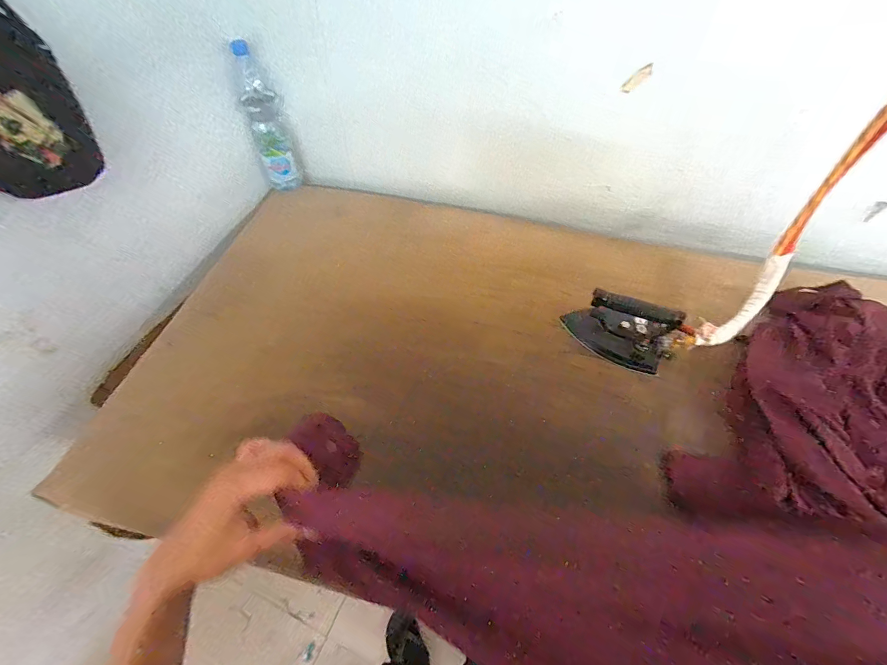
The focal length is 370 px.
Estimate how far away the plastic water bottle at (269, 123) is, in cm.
89.8
